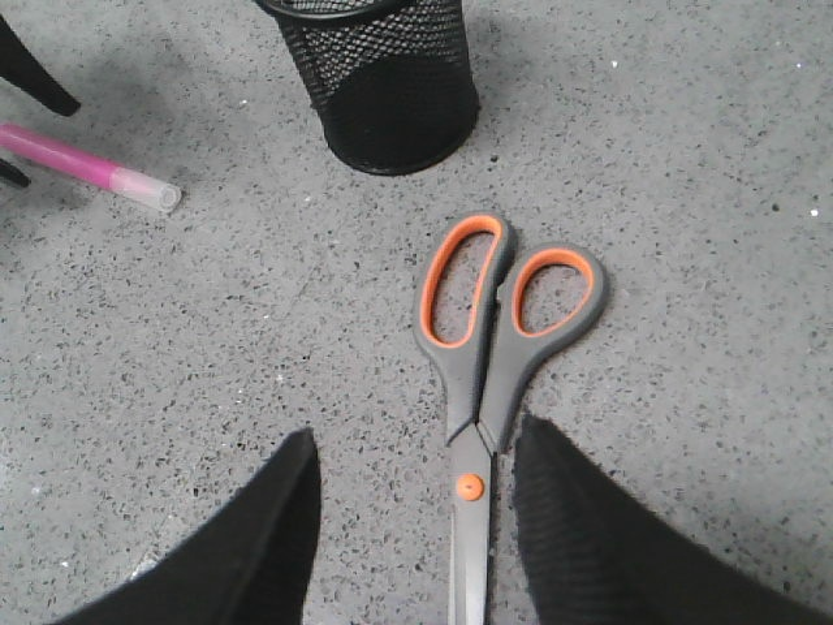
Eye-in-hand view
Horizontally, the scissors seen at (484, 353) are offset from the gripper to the right.
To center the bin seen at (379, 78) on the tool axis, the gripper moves 0.6 inches left and 2.5 inches up.
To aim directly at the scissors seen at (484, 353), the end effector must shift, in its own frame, down.
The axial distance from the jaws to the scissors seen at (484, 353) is 5.3 inches.
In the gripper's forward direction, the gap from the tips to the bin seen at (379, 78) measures 7.5 inches.
